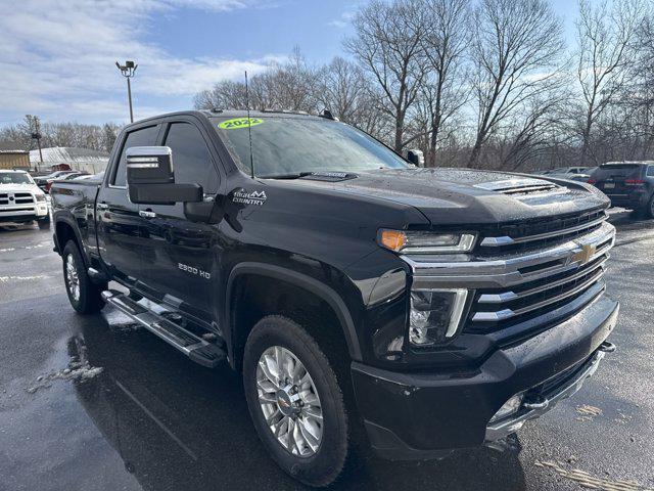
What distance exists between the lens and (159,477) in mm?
2441

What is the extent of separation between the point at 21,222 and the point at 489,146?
3026 cm

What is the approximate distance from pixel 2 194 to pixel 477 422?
49.9 feet

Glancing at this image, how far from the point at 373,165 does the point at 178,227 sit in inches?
59.0

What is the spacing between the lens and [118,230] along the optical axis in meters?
3.95

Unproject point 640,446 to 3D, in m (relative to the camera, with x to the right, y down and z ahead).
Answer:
(1.87, 1.20, 2.66)

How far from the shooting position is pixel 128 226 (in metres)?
3.75

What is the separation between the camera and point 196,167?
3055 mm

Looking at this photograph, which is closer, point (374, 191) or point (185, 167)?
point (374, 191)

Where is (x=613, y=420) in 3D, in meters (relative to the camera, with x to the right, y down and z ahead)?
(1.90, 1.16, 2.95)

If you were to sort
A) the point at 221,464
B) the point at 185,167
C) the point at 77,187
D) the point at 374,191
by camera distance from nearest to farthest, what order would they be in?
the point at 374,191, the point at 221,464, the point at 185,167, the point at 77,187

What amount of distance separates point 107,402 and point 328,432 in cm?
199

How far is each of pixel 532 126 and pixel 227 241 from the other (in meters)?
33.5

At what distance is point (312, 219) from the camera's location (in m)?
2.11

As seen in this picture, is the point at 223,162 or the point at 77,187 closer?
the point at 223,162

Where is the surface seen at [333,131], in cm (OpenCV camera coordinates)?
(6, -95, 372)

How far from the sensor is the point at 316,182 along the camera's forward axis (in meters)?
2.44

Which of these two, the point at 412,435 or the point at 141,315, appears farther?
the point at 141,315

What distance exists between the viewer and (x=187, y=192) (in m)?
2.57

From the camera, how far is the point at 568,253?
2129mm

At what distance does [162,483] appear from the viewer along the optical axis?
7.86 feet

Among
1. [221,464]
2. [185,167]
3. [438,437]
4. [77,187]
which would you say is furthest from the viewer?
[77,187]

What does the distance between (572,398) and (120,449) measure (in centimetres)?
310
